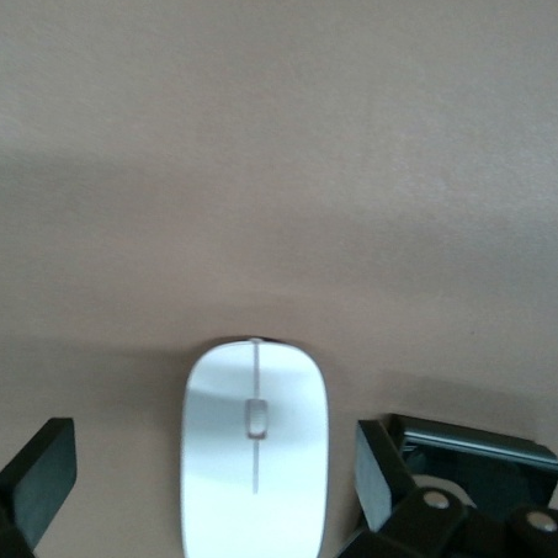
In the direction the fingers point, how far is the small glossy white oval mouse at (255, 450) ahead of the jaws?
about 1.7 cm
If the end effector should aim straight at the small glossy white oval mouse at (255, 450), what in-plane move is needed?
right 1.4 cm, down 0.9 cm
